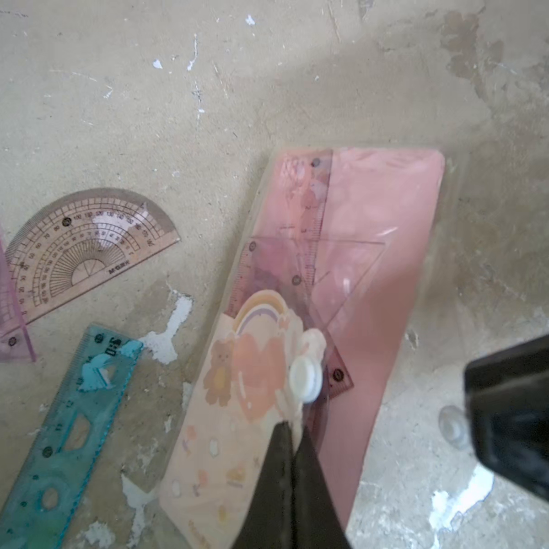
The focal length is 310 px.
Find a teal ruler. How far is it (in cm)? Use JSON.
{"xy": [38, 509], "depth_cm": 13.4}
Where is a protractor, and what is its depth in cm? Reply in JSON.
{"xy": [99, 229], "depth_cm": 17.1}
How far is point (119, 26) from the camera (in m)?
0.21
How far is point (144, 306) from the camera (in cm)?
16.0
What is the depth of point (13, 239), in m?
0.17
